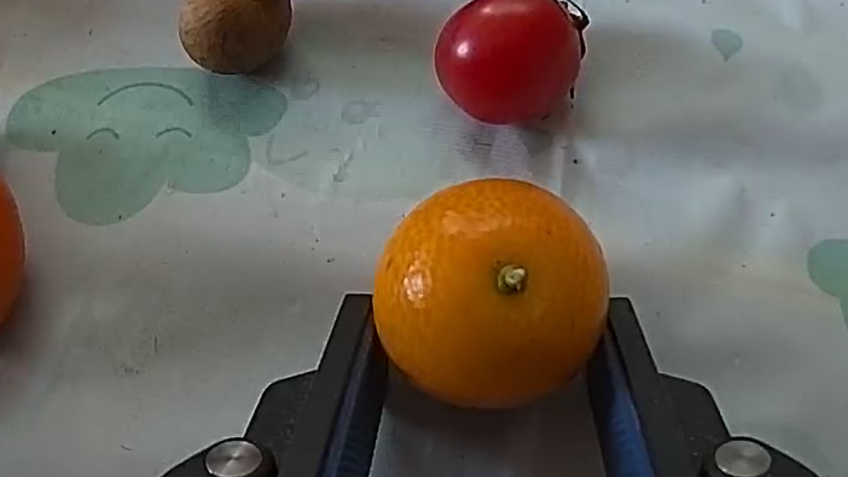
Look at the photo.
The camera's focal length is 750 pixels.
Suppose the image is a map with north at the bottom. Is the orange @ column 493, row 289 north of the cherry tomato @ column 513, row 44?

yes

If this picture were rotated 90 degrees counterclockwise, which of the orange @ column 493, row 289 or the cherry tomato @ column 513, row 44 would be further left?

the cherry tomato

